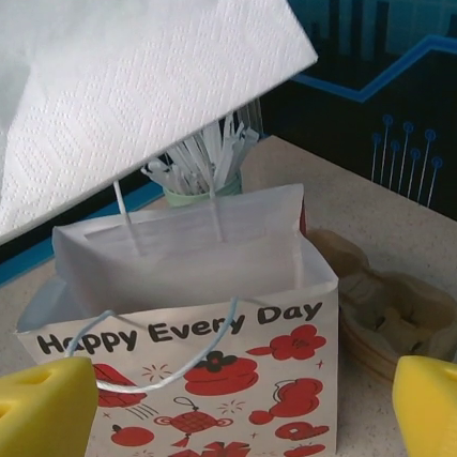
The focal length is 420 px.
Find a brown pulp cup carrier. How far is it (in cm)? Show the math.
Pixel: (394, 316)
Edges: (350, 352), (393, 271)
Size in the image = √((393 - 350)² + (352 - 271)²) = 92 px
Real size ≈ 10.2 cm
Depth = focal length · real size / size in the image = 420 · 10.2 / 92 = 46.6 cm
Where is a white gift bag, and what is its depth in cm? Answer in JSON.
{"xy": [242, 398], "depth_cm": 33.1}
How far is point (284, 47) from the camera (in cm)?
15.8
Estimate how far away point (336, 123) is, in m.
0.75
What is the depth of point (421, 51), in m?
0.56
